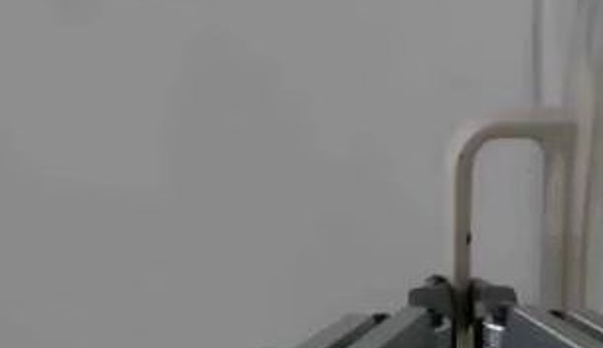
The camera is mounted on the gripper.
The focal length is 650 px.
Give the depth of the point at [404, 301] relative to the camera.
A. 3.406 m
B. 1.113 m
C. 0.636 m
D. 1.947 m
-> C
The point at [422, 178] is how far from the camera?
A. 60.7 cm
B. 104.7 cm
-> A
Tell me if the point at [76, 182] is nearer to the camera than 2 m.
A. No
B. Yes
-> B
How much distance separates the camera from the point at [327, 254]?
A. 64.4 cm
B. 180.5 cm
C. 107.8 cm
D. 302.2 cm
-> A
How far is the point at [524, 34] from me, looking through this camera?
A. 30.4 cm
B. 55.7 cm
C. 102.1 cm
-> B
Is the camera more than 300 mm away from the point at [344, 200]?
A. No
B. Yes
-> B
